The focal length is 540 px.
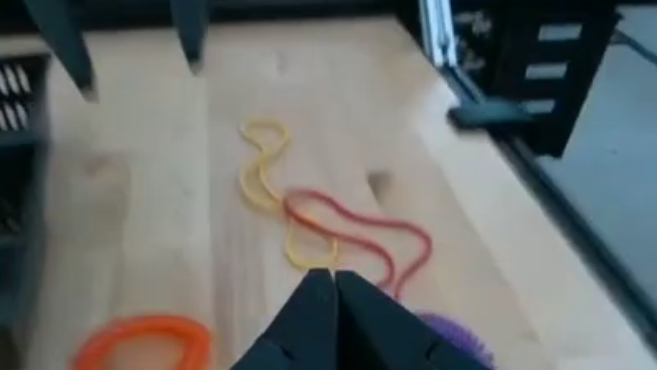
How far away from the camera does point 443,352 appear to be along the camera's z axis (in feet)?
0.235

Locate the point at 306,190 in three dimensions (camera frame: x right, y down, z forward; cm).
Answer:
(-1.4, 0.3, 30.9)

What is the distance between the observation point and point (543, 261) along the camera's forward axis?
274 mm

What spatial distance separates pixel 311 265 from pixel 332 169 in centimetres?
8.3

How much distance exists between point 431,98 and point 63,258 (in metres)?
0.275

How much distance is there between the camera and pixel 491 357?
0.742 feet

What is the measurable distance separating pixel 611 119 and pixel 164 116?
200.2 centimetres

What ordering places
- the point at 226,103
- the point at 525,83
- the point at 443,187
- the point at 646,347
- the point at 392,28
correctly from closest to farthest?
the point at 646,347 → the point at 443,187 → the point at 226,103 → the point at 392,28 → the point at 525,83

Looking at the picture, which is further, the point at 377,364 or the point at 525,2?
the point at 525,2

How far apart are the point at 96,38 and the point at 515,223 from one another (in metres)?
0.391

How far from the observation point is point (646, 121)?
2.026 m

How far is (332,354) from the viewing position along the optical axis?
0.232ft

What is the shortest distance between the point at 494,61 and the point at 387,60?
17.5 cm

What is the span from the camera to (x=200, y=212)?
0.291m

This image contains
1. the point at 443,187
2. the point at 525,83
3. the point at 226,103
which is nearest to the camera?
the point at 443,187

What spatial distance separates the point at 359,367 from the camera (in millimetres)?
81

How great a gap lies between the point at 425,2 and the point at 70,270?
36.4 centimetres

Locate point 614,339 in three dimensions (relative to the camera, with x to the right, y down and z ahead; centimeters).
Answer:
(12.2, 6.6, 23.8)

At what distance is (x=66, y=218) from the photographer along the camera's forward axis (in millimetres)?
281

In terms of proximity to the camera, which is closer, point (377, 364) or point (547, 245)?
point (377, 364)

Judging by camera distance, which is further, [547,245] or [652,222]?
[652,222]

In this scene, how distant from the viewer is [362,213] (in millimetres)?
297

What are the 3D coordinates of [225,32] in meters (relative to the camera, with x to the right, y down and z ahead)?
(-0.097, -0.143, 0.497)
